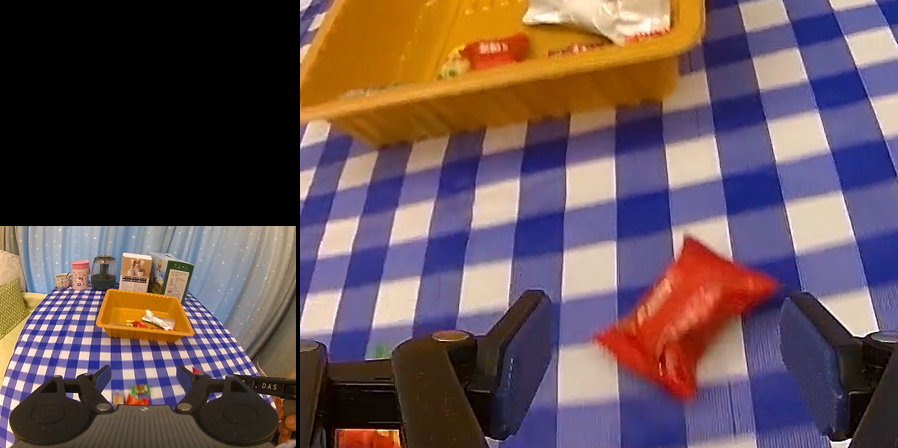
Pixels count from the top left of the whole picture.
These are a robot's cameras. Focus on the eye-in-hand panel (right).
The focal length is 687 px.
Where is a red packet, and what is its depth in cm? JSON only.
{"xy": [683, 320], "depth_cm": 26.1}
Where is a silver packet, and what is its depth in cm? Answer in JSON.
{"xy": [601, 0], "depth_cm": 42.1}
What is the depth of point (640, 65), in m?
0.35
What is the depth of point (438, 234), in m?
0.36
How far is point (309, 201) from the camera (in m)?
0.41
